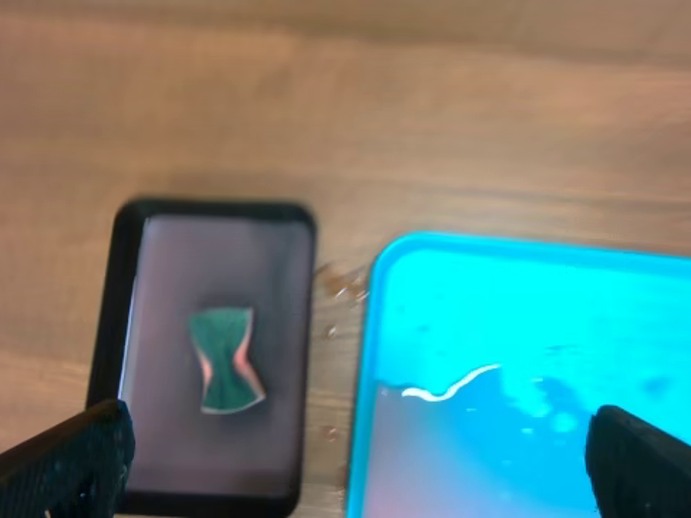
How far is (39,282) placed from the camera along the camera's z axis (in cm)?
46.1

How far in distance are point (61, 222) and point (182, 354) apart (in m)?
0.185

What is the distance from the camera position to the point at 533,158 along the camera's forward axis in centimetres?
46.8

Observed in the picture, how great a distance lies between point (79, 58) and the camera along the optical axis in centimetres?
51.2

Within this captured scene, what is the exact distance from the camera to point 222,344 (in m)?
0.413

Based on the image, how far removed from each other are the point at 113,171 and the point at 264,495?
34.8cm

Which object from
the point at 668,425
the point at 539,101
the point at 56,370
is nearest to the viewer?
the point at 668,425

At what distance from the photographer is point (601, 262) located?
17.18 inches

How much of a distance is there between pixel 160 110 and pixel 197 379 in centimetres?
28.0

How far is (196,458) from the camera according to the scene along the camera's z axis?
0.421m

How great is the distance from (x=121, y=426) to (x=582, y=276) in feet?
1.438

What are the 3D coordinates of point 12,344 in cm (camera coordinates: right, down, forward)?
(-31.6, 8.1, 44.9)

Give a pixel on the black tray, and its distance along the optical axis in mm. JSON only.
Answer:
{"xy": [144, 430], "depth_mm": 427}

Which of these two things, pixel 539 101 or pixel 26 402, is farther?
pixel 539 101

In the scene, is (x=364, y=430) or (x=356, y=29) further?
(x=356, y=29)

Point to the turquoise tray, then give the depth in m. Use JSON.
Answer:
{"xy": [589, 317], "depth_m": 0.430}

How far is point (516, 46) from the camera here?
49.0cm

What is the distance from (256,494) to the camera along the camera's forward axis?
0.412 metres

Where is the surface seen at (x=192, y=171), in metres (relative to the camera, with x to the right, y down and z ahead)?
(-0.156, -0.089, 0.480)
